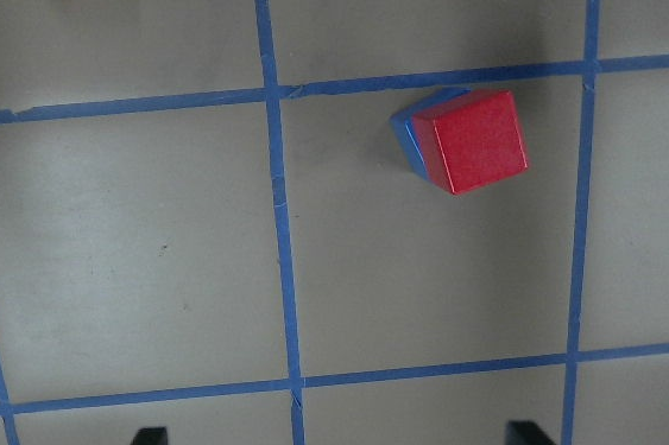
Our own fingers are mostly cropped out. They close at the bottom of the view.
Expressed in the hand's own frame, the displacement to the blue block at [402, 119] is 6 centimetres right, 11 centimetres up and 24 centimetres forward.
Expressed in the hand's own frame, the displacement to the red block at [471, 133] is 9 centimetres right, 10 centimetres up and 17 centimetres forward.
